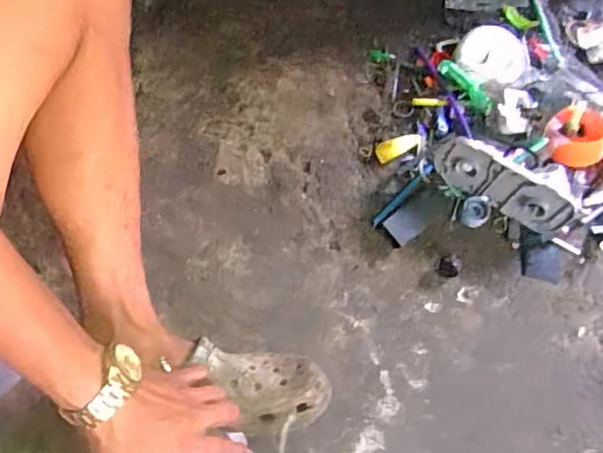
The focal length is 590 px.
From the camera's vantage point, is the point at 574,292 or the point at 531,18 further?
the point at 531,18

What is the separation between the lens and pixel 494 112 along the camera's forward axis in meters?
0.795

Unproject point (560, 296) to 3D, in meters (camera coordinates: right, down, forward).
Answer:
(0.322, 0.087, 0.743)

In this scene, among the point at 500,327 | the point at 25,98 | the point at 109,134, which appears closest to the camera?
the point at 25,98

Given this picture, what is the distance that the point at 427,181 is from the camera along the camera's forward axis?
78.8cm

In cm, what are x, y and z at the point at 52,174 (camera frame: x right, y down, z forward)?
(-21.6, -4.5, 50.6)

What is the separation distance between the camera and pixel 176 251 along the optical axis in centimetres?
74.6

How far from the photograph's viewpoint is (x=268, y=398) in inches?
23.31

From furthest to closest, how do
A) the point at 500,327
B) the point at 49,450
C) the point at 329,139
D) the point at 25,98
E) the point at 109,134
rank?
the point at 329,139 → the point at 500,327 → the point at 49,450 → the point at 109,134 → the point at 25,98

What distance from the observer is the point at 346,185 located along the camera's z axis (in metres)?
0.795

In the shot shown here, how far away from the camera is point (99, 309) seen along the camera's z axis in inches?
22.62

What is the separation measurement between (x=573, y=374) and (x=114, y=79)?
0.601 meters

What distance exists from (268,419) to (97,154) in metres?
0.305

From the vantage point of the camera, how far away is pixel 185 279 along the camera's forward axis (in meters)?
0.734

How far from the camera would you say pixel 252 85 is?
845 mm

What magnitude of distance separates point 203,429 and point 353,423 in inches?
8.83

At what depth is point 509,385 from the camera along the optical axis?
0.698m

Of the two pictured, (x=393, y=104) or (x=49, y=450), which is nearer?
(x=49, y=450)

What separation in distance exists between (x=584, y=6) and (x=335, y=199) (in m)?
0.494

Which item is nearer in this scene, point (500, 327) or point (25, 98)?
point (25, 98)

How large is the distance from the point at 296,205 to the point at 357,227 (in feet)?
0.283

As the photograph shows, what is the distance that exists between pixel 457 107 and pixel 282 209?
281 mm

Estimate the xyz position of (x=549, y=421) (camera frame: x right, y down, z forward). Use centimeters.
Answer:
(28.2, 22.2, 68.2)
